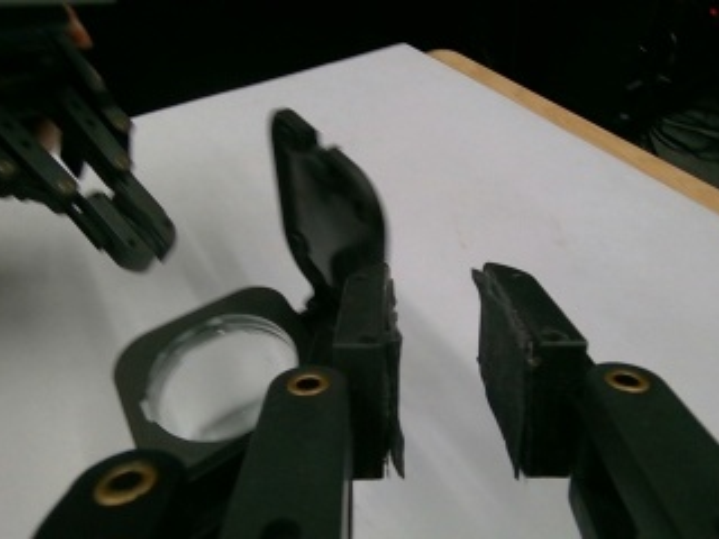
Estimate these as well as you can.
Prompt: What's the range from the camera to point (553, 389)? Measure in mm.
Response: 71 millimetres, roughly.

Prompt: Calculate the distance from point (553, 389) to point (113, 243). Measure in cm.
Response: roughly 22.3 centimetres

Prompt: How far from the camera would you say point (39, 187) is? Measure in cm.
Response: Close to 23.1 centimetres.

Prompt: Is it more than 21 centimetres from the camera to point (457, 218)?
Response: Yes

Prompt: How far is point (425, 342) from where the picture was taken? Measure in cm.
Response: It's about 29.4 centimetres away.

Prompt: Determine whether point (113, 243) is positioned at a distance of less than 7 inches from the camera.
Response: No

